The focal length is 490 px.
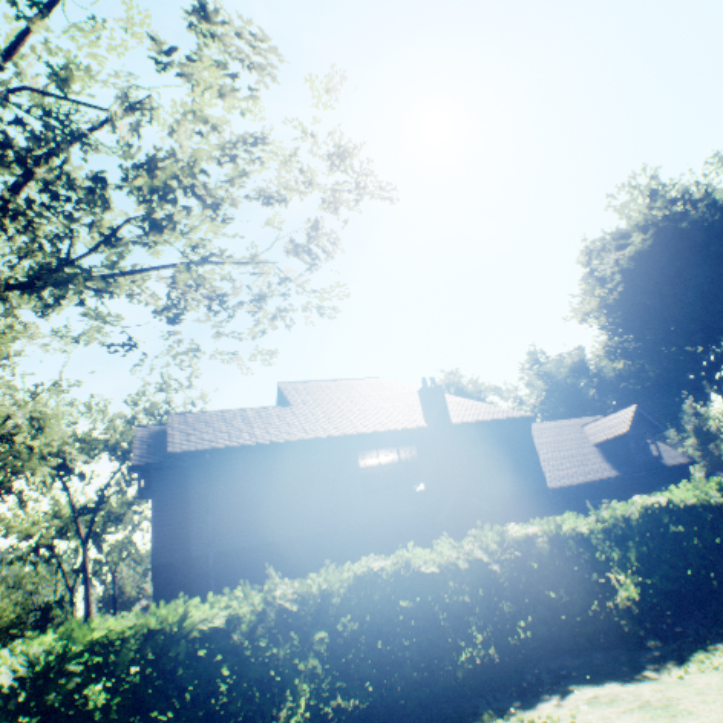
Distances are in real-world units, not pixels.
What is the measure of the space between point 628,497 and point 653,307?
101ft

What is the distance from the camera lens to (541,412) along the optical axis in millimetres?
71121

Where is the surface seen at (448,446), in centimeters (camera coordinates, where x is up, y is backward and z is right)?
(-363, -2097, 380)

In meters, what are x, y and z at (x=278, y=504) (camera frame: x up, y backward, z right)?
(-5.18, -18.51, -2.93)

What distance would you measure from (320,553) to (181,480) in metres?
5.63

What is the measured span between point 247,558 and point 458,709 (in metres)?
11.2

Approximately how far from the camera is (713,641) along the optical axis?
8.61 m

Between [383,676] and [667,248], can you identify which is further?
[667,248]

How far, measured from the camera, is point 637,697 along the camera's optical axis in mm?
6567

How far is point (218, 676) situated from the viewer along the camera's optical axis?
25.1 feet

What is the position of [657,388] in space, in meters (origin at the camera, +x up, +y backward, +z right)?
(-2.98, -51.36, 32.80)

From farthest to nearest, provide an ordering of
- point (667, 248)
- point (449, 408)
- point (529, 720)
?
point (667, 248) → point (449, 408) → point (529, 720)

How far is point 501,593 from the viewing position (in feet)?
32.5

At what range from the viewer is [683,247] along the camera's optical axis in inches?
1657

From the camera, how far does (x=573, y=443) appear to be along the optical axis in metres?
27.2

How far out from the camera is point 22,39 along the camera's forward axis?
7.29 meters

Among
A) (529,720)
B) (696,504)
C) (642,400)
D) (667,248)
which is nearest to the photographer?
(529,720)

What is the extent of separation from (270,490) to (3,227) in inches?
493

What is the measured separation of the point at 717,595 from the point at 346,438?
12.9 metres

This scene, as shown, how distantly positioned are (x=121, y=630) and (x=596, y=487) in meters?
21.8

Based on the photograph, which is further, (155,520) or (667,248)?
(667,248)

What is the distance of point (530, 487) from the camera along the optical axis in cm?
2213
